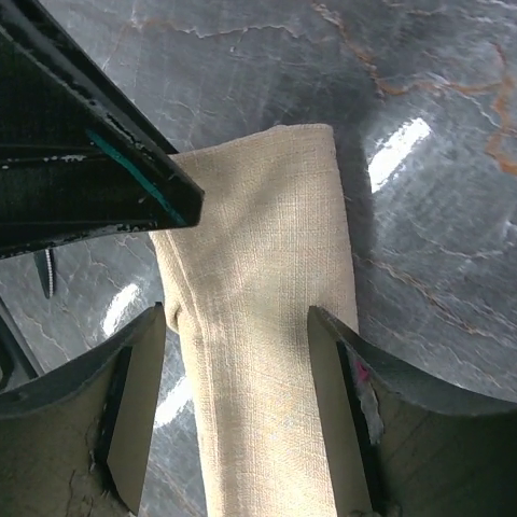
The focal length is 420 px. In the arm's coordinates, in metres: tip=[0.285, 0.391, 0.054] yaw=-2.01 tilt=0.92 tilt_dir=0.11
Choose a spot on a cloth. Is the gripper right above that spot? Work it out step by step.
Cloth: pixel (266, 255)
Spot straight below the gripper: (264, 307)
Error right in the image ≈ 0.002 m
Error up in the image ≈ 0.021 m
Image right, in the arm's axes = (cos(yaw), sin(yaw)) = (cos(-2.01), sin(-2.01)) = (-0.425, -0.905)
Image up, in the arm's axes = (-sin(yaw), cos(yaw)) = (0.905, -0.425)
Move = error right × image right + error up × image up = 0.002 × (-0.425, -0.905) + 0.021 × (0.905, -0.425) = (0.018, -0.011) m
New position = tip + move = (0.285, 0.391) + (0.018, -0.011) = (0.303, 0.380) m
Length of the move = √(0.018² + (-0.011)²) = 0.021 m
Lined up (within 0.02 m)? 0.021 ≥ 0.02, so no
